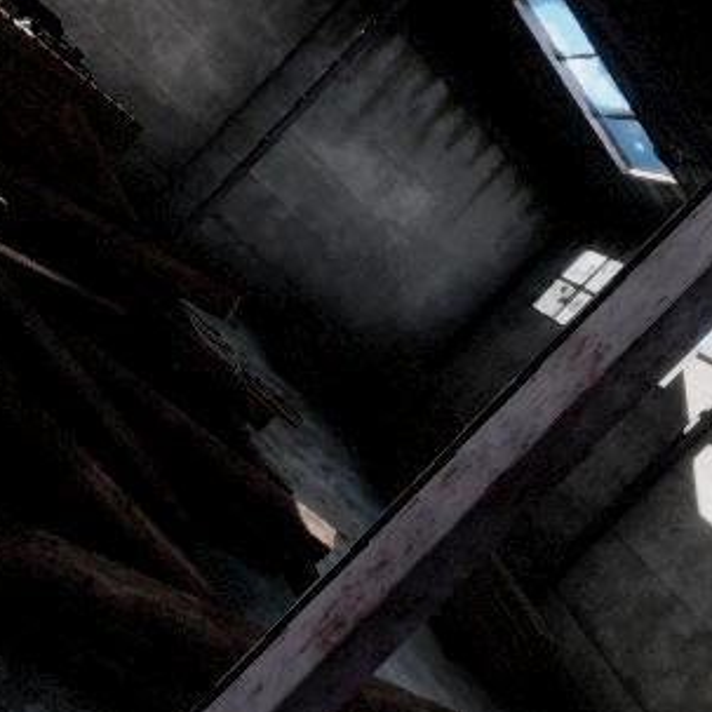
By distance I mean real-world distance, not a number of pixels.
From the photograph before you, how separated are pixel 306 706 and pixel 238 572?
220 inches

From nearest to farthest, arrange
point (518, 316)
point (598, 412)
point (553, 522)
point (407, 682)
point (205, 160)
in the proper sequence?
point (598, 412), point (407, 682), point (553, 522), point (205, 160), point (518, 316)

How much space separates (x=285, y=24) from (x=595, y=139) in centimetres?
724

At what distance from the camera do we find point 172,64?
1596 centimetres

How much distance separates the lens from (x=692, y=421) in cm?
1197

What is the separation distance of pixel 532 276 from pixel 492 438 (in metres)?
17.8

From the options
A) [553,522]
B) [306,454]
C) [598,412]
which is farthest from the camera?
[553,522]

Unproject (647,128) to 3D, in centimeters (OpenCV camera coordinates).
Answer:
(535, -422, 1343)

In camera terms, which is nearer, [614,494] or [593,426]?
[593,426]

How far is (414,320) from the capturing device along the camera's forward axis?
1920cm

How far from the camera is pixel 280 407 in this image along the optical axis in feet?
42.6

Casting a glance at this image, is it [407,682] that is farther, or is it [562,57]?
[562,57]

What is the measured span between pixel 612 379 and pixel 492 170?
1750 cm

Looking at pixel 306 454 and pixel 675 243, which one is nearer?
pixel 675 243

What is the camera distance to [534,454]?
1689 millimetres

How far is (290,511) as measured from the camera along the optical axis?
6206 millimetres

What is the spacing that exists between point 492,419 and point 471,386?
16135 millimetres

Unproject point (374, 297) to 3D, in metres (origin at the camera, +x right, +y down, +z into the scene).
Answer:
(0.49, -1.55, 18.75)

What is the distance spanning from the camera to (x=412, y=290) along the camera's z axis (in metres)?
18.9

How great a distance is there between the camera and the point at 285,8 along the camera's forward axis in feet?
52.6

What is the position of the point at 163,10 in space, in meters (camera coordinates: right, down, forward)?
(-4.12, -7.45, 15.56)

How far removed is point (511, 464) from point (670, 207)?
596 inches

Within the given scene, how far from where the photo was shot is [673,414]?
1269 centimetres
